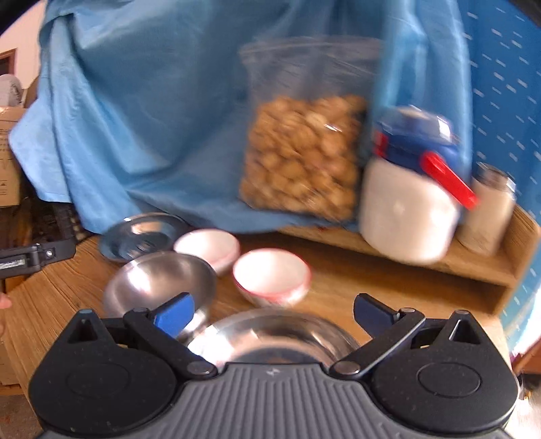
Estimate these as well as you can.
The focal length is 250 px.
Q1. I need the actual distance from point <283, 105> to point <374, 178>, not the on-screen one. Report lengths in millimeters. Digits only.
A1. 145

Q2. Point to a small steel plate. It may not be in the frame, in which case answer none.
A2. <142, 236>

